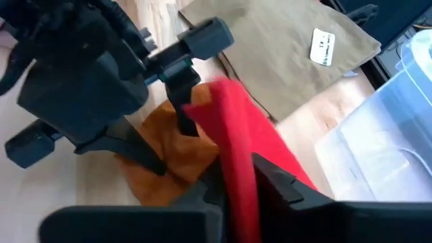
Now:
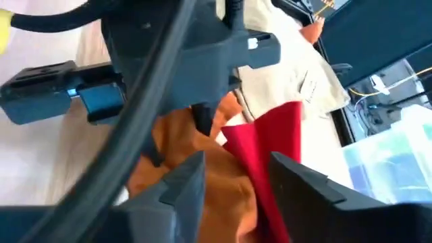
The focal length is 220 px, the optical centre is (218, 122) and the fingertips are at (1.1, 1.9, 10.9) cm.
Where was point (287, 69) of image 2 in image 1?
[284, 38]
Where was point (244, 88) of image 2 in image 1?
[238, 73]
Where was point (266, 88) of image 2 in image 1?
[264, 65]
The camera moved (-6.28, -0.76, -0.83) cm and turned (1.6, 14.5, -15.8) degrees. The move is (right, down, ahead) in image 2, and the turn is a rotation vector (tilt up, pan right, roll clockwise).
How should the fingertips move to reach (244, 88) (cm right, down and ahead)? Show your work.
Match in image 1: (238, 73)
Lens distortion: small
Corrected for the turn = (238, 73) rotated by (-1.6, -14.5, 15.8) degrees = (195, 79)
Shift in x = 195 - 244 = -49 px
Pixels from centre = 195 - 218 = -23 px
Depth = (focal length * move right - pixels from centre * move ahead) / shift = (220 * (-6.28) - (-23) * (-0.83)) / (-49) = (-1381.6 - 19.09) / (-49) = -1400.69 / (-49) = 28.6 cm
Right of the camera = (x - centre x) * depth / focal length = (244 - 218) * 28.6 / 220 = 3.4 cm
Down from the camera = (y - centre y) * depth / focal length = (88 - 122) * 28.6 / 220 = -4.4 cm
From the fingertips = (right, down, depth) - fingertips = (3.4, -4.4, 28.6) - (1.1, 1.9, 10.9) = (2.3, -6.3, 17.7) cm
Between the fingers? no
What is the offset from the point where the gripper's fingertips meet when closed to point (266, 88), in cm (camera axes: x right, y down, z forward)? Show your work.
Match in image 1: (264, 65)
Lens distortion: small
Corrected for the turn = (264, 65) rotated by (-1.6, -14.5, 15.8) degrees = (221, 80)
Shift in x = 221 - 266 = -45 px
Pixels from centre = 221 - 218 = 3 px
Depth = (focal length * move right - pixels from centre * move ahead) / shift = (220 * (-6.28) - 3 * (-0.83)) / (-45) = (-1381.6 - (-2.49)) / (-45) = -1379.11 / (-45) = 30.6 cm
Right of the camera = (x - centre x) * depth / focal length = (266 - 218) * 30.6 / 220 = 6.7 cm
Down from the camera = (y - centre y) * depth / focal length = (88 - 122) * 30.6 / 220 = -4.7 cm
From the fingertips = (right, down, depth) - fingertips = (6.7, -4.7, 30.6) - (1.1, 1.9, 10.9) = (5.6, -6.6, 19.7) cm
Between the fingers? no
